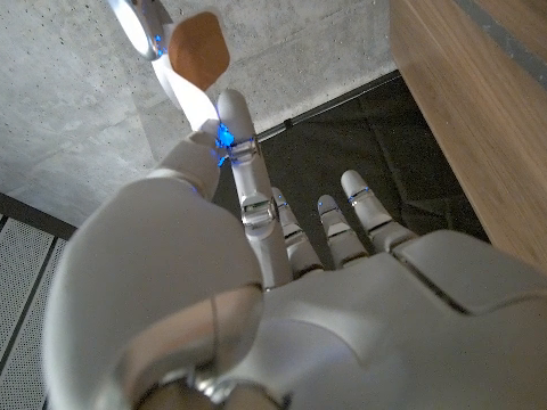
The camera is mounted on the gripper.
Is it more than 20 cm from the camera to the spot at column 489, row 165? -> Yes
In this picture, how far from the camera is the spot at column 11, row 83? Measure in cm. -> It's about 70.7 cm away.
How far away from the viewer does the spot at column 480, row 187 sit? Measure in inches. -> Depth: 15.7 in.
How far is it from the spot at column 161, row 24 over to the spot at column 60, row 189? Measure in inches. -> It comes to 48.0 in.
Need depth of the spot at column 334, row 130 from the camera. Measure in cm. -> About 72.3 cm from the camera.
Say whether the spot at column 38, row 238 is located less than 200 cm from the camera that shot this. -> Yes
